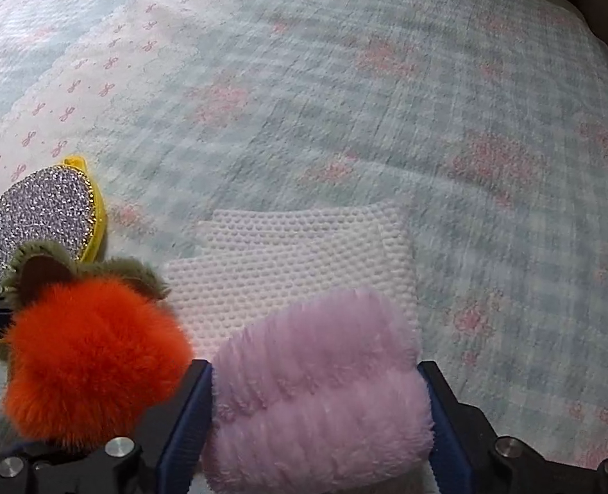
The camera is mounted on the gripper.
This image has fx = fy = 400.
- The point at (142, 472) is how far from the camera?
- 6.7 cm
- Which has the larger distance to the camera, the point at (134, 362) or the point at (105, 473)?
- the point at (134, 362)
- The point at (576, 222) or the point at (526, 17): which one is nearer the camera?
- the point at (576, 222)
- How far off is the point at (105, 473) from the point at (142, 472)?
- 0.8 cm
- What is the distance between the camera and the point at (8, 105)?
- 28.2 cm
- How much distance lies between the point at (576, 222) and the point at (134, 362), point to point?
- 21.0 cm
